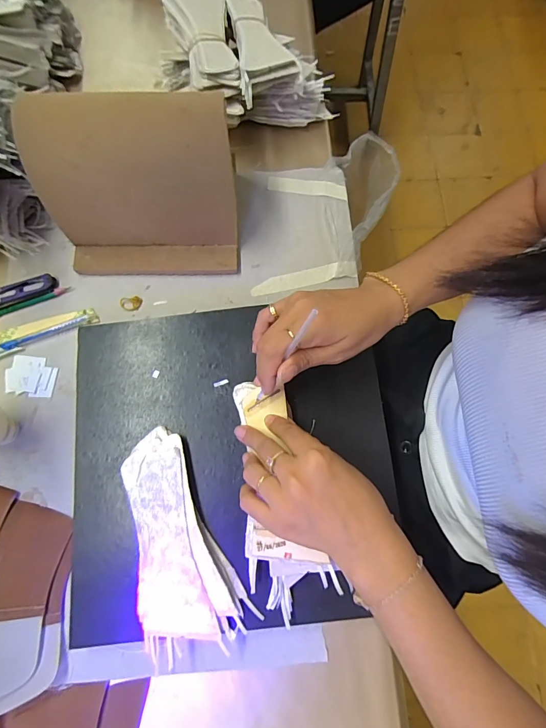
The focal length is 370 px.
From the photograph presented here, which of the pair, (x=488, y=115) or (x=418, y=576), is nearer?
(x=418, y=576)

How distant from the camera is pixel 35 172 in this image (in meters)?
0.34

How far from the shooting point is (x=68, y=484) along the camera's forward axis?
37.1 cm

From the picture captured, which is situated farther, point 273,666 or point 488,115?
point 488,115

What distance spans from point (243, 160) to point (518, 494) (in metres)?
0.46

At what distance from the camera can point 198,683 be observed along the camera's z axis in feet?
1.07

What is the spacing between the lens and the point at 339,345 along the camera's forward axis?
0.29m

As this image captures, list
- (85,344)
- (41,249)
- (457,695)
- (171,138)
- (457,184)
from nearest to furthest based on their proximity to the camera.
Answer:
(457,695)
(171,138)
(85,344)
(41,249)
(457,184)

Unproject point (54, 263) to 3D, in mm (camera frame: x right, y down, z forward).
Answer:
(-251, -114, 429)

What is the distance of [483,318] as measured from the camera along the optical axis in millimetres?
237

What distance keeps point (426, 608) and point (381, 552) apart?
0.04m

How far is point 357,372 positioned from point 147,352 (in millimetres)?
217

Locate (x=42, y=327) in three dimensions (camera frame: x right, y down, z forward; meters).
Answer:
(-0.254, -0.040, 0.409)

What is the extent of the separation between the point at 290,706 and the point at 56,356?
410mm

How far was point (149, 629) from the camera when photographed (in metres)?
0.31

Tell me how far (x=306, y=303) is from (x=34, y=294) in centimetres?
31.8

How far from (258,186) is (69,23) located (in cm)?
35.6

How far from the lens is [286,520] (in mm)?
264

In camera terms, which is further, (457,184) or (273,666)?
(457,184)

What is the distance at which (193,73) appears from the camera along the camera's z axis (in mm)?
412

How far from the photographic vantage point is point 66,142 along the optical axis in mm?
323

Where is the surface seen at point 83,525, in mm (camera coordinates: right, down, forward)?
(-178, 153, 342)

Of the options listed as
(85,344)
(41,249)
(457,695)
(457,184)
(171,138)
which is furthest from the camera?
(457,184)
